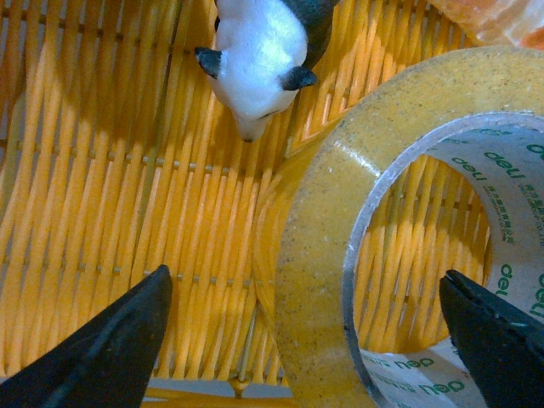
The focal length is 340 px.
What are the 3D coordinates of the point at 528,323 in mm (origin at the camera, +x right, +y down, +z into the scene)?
(58, 26, 76)

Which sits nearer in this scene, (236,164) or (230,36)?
(230,36)

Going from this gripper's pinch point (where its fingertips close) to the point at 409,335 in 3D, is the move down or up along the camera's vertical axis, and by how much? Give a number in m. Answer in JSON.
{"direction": "down", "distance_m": 0.028}

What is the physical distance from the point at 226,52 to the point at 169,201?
0.057 m

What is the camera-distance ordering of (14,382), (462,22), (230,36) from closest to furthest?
(14,382)
(230,36)
(462,22)

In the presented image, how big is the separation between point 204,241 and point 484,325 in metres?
0.086

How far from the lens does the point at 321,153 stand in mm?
71

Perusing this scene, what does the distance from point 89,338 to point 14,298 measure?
0.062m

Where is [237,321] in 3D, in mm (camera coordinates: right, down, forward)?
(-12, 41, 122)

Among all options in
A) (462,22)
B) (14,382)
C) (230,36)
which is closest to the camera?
(14,382)

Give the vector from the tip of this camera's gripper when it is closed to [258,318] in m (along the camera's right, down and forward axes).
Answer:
(-0.013, 0.019, 0.022)

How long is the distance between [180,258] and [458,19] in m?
0.123

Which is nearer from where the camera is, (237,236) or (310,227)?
(310,227)

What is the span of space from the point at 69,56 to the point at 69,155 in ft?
0.107

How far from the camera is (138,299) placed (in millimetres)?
83

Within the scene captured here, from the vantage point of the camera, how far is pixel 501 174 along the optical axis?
0.111 metres

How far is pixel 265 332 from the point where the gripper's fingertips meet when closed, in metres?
0.035

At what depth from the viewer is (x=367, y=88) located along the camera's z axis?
128 millimetres

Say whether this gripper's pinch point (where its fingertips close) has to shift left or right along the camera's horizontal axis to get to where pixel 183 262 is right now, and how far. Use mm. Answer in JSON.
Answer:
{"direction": "left", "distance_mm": 40}

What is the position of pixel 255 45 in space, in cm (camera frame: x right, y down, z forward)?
(-0.4, -3.8, 8.0)

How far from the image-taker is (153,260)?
11.7 centimetres

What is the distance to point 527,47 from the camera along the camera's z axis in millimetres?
104

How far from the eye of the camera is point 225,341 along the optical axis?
122 mm

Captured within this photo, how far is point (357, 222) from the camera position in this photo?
0.237ft

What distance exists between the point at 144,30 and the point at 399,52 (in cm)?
9.3

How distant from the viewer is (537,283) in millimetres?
111

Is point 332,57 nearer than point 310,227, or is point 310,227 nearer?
point 310,227
